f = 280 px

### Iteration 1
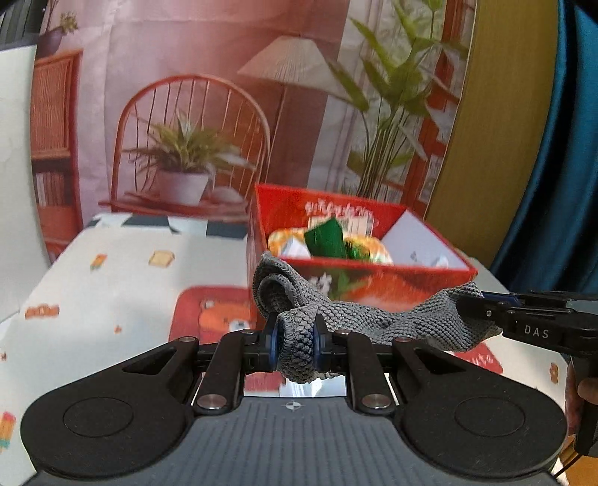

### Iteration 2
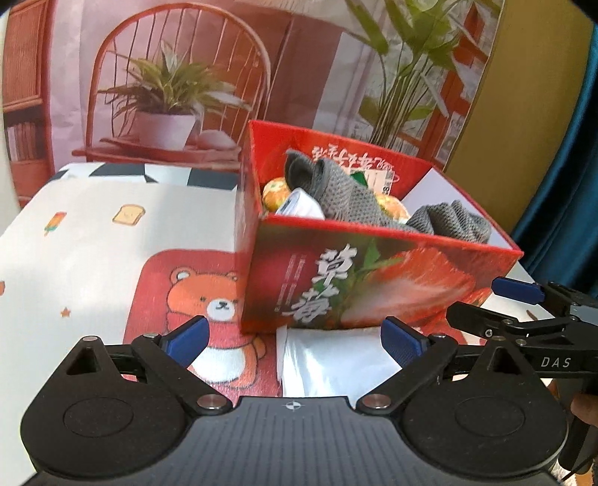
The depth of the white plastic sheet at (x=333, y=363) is 23.1 cm.
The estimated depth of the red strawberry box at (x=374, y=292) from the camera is 23.1 cm.
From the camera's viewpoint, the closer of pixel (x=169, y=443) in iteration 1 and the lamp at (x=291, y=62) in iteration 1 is pixel (x=169, y=443) in iteration 1.
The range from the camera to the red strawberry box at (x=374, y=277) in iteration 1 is 30.3 cm.
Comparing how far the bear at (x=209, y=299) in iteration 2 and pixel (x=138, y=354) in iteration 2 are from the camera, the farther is the bear at (x=209, y=299) in iteration 2.
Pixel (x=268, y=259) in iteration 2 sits 18.8 cm from the camera.
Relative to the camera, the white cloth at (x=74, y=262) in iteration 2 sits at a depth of 24.3 cm.
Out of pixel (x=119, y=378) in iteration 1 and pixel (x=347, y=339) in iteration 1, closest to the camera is pixel (x=119, y=378) in iteration 1.
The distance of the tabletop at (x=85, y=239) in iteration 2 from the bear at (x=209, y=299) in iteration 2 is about 18.2 cm.
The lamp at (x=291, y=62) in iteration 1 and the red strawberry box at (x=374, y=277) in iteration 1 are 53.7 cm apart.
